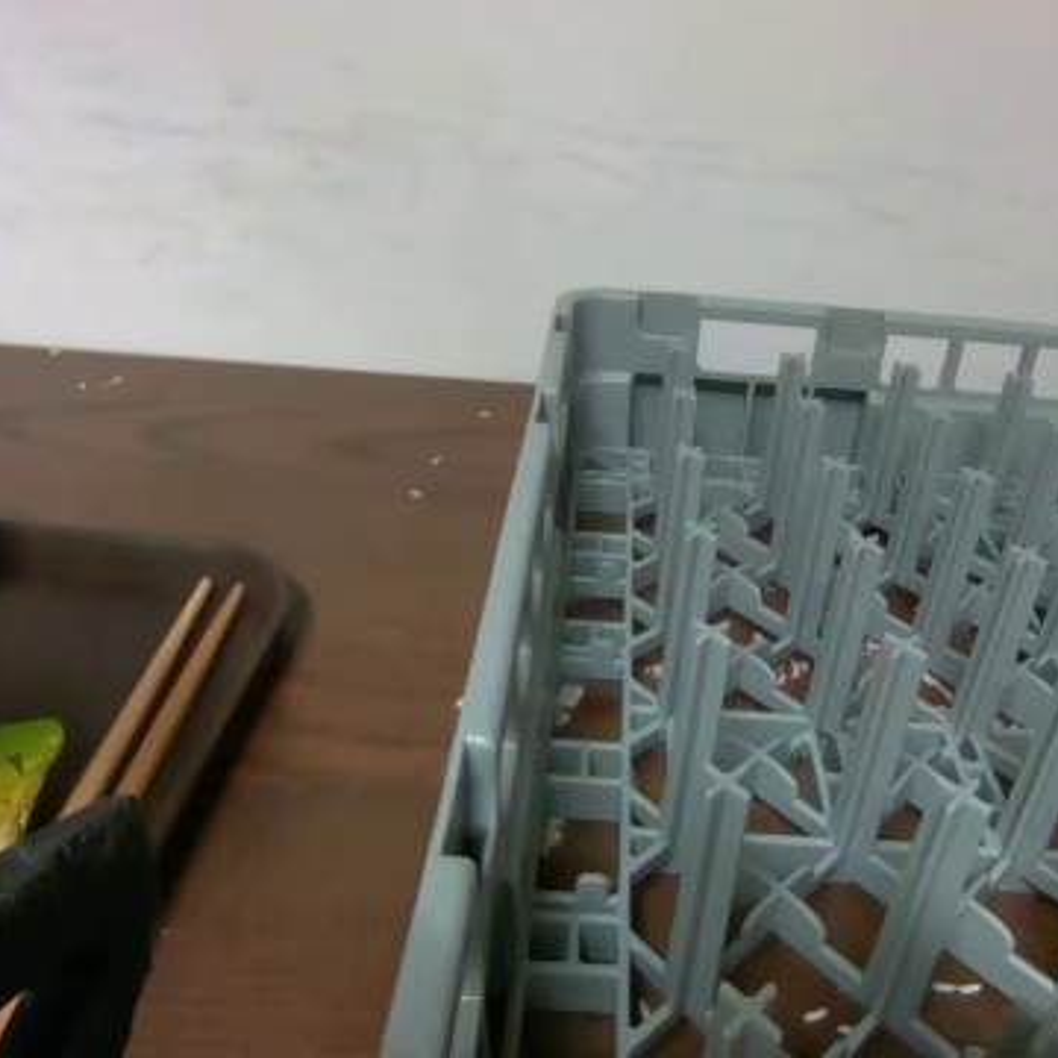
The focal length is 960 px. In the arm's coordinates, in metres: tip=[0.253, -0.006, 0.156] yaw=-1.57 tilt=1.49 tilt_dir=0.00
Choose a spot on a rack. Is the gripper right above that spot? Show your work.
Rack: pixel (944, 733)
Going straight down, the gripper lands: below the image
Offset right in the image ≈ 0.118 m
Offset up in the image ≈ 0.203 m
Image right, in the arm's axes = (cos(yaw), sin(yaw)) = (cos(-1.57), sin(-1.57)) = (0.001, -1.000)
Image up, in the arm's axes = (-sin(yaw), cos(yaw)) = (1.000, 0.001)
Move = offset right × image right + offset up × image up = 0.118 × (0.001, -1.000) + 0.203 × (1.000, 0.001) = (0.203, -0.118) m
New position = tip + move = (0.253, -0.006) + (0.203, -0.118) = (0.456, -0.124) m
Distance to move = √(0.203² + (-0.118)²) = 0.235 m
Lined up (within 0.02 m)? 0.235 ≥ 0.02, so no
